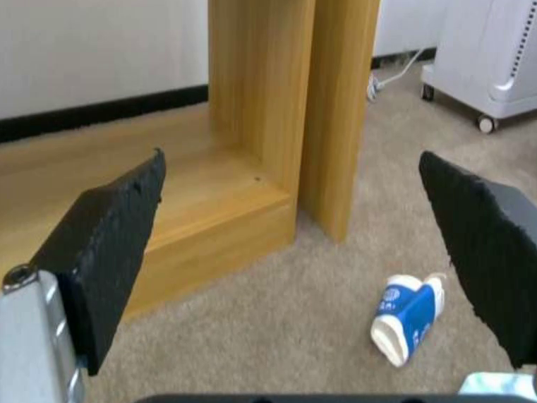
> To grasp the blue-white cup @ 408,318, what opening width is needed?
About 8.7 centimeters across.
